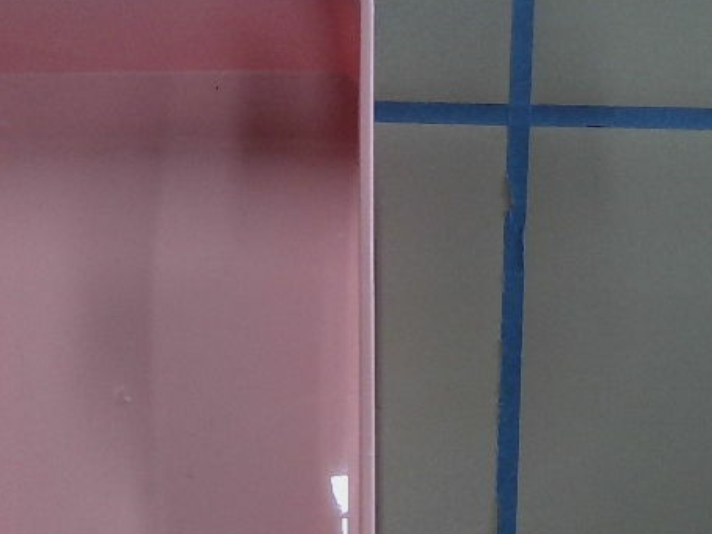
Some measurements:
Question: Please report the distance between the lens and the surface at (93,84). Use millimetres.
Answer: 349 mm.

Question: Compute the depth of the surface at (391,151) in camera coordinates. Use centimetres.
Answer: 34.3 cm.

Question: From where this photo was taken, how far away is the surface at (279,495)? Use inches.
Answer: 13.8 in.

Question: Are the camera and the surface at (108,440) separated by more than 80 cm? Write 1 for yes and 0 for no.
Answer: 0

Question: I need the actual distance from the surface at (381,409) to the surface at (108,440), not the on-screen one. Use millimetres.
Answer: 132 mm.

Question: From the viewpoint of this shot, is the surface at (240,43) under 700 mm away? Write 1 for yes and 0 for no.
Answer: 1

